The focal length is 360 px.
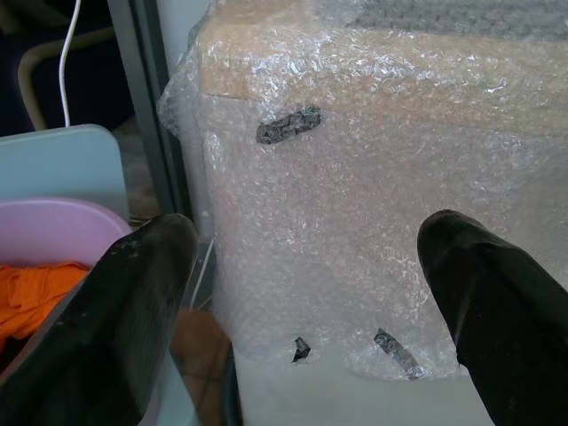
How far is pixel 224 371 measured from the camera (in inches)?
35.25

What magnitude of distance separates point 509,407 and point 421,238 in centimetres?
4.7

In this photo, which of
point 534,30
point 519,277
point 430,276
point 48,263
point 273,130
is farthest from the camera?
point 48,263

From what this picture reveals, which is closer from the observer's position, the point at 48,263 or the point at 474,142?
the point at 474,142

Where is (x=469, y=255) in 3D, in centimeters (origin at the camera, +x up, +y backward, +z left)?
(-0.9, -7.6, -3.9)

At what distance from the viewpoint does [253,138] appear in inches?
12.15

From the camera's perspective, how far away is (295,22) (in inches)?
10.49

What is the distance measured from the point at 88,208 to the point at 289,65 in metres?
0.371

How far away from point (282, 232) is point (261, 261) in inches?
1.81

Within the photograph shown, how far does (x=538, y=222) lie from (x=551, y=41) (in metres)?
0.126

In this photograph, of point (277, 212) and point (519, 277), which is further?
point (277, 212)

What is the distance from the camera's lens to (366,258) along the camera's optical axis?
0.324m

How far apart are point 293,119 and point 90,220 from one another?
36.2 cm

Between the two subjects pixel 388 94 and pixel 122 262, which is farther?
pixel 388 94

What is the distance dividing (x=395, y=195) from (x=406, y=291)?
9.5 centimetres

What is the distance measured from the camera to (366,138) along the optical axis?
10.86 inches

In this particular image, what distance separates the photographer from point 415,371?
0.361m

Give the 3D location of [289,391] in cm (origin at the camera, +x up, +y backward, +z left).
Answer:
(-30.3, -60.5, -0.7)

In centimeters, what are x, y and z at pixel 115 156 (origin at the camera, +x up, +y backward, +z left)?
(8.9, -57.6, 27.2)

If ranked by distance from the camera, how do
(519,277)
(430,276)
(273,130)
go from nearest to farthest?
(519,277)
(430,276)
(273,130)

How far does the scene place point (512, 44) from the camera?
226 millimetres

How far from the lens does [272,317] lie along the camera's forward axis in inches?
15.89

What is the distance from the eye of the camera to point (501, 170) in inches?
10.06
